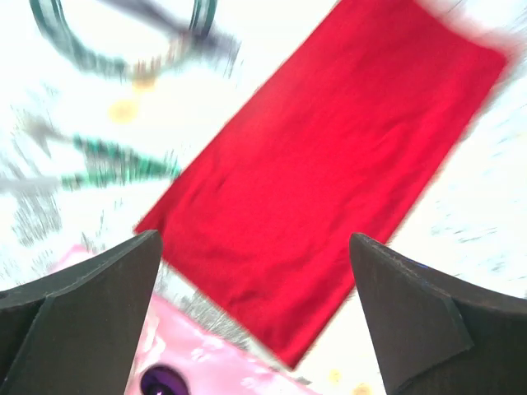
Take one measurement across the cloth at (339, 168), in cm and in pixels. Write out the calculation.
Physical size ≈ 22.6 cm
Edges: (248, 102), (404, 216)
Apparent size = √((404 − 248)² + (216 − 102)²) = 193 px
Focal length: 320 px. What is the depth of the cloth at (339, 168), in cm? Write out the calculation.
Depth = focal length × physical size ÷ apparent size = 320 × 22.6 ÷ 193 = 37.5 cm
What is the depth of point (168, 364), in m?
0.326
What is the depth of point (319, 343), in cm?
35.3
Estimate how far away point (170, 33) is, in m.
0.358
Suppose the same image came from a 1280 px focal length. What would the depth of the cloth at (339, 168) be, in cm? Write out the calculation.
Depth = focal length × physical size ÷ apparent size = 1280 × 22.6 ÷ 193 = 149.9 cm
